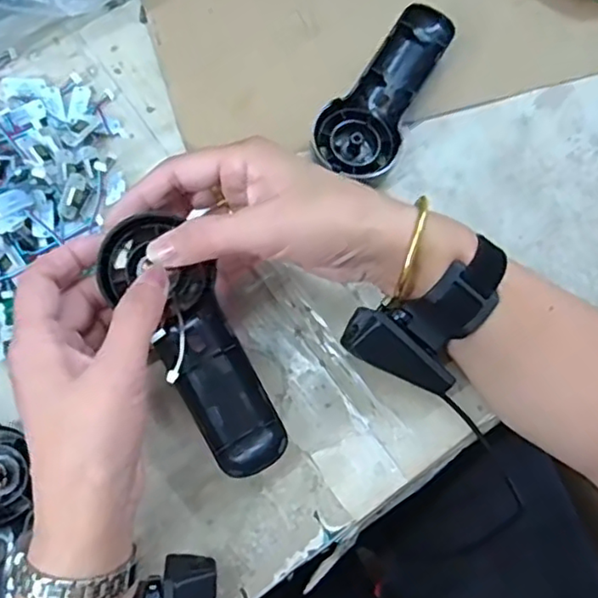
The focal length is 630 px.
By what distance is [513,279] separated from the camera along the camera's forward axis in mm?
351

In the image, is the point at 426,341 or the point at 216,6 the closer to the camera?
the point at 426,341

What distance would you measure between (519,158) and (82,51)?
0.332 meters

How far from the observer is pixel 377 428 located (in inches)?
15.77

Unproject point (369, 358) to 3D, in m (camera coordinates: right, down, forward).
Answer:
(0.042, 0.035, 0.368)

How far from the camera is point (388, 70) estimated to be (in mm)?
460

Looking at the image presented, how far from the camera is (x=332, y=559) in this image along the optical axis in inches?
15.26

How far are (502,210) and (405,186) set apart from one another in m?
0.071

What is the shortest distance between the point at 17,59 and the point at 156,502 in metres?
0.336

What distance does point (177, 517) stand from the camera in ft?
1.267

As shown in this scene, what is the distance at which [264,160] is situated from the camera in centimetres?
33.6

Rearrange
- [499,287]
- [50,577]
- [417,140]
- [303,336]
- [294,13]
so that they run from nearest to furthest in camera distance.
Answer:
[50,577] → [499,287] → [303,336] → [417,140] → [294,13]

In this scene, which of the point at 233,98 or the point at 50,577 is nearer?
the point at 50,577

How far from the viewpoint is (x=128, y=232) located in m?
0.348

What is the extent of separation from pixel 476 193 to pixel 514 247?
0.047 meters

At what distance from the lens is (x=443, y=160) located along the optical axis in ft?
1.481

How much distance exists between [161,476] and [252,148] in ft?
0.676

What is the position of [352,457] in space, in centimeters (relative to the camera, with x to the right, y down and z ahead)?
(3.5, 10.1, 39.6)

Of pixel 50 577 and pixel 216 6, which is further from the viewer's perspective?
pixel 216 6

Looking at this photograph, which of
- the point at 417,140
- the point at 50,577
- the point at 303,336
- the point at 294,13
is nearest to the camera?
the point at 50,577

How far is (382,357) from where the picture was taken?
14.44 inches

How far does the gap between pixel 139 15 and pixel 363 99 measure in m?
0.186

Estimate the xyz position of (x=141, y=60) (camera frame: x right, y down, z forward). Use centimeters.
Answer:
(-11.5, -17.6, 48.6)
